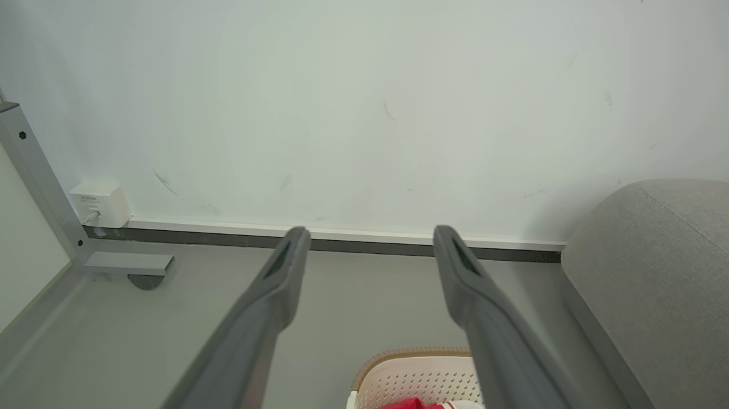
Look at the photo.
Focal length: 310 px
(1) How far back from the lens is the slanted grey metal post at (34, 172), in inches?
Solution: 18.9 inches.
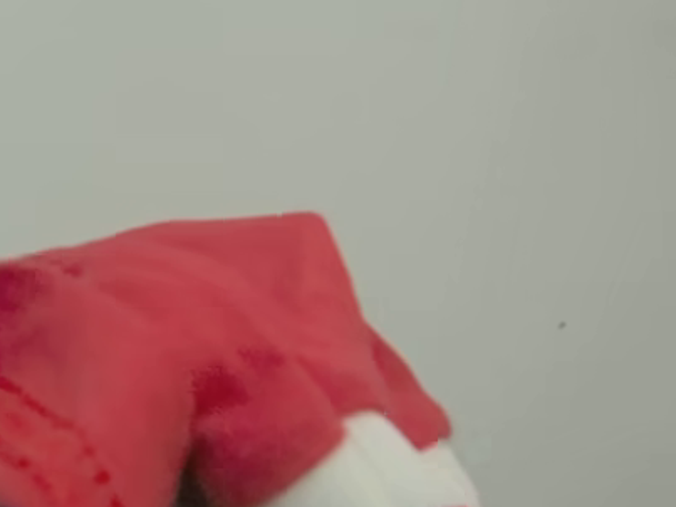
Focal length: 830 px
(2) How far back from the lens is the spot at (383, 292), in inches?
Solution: 21.0 inches.
